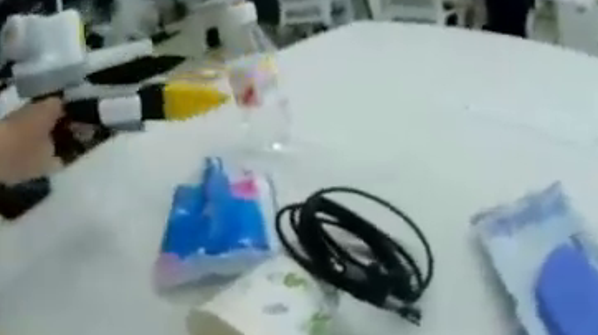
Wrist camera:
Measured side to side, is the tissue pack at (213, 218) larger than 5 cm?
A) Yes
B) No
A
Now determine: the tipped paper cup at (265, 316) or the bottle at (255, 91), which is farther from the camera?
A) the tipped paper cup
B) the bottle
B
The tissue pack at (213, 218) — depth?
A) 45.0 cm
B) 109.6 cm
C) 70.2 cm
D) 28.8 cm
D
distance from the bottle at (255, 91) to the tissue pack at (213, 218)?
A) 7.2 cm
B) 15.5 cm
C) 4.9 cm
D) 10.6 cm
B
